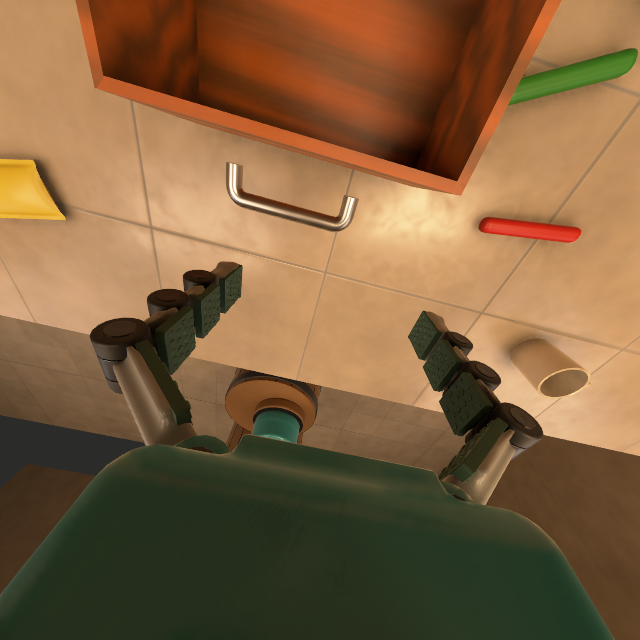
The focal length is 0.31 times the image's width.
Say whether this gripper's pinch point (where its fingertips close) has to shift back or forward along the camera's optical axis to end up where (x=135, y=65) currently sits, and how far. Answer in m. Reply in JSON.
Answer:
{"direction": "forward", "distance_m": 0.029}

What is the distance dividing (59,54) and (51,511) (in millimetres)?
4752

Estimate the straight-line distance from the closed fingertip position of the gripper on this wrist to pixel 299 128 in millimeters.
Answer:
247

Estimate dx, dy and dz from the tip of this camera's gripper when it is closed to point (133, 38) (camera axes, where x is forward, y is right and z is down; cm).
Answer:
(2.3, -14.7, -20.1)

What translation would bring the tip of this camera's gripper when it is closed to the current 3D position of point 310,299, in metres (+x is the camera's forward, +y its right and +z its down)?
(0.284, -0.025, -0.028)

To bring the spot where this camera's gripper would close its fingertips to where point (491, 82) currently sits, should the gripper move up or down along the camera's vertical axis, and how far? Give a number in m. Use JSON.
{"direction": "up", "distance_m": 0.158}

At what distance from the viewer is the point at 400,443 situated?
7.361 ft

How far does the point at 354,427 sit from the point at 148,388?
92.40 inches

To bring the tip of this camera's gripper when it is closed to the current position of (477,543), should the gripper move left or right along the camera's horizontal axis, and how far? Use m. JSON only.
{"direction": "right", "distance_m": 0.018}

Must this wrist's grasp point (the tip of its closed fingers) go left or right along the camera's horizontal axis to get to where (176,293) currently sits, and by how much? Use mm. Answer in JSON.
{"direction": "left", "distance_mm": 68}

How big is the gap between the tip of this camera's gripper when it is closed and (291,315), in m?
0.313

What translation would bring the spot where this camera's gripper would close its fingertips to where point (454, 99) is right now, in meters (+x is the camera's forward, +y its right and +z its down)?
(0.068, 0.121, -0.199)

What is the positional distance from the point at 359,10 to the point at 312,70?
2.37 inches

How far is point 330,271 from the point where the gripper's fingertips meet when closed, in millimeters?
262

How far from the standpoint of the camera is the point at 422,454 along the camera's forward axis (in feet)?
7.619

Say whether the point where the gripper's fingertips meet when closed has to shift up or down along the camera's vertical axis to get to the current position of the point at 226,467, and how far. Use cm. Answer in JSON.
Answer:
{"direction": "down", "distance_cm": 3.6}

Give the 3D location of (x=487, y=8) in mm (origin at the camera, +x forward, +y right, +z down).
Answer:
(195, 143, -266)

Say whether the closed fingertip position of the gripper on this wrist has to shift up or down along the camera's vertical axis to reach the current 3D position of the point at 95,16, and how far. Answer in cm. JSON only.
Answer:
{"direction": "up", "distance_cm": 18.2}

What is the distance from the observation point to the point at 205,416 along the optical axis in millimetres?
2224

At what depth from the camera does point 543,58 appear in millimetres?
251
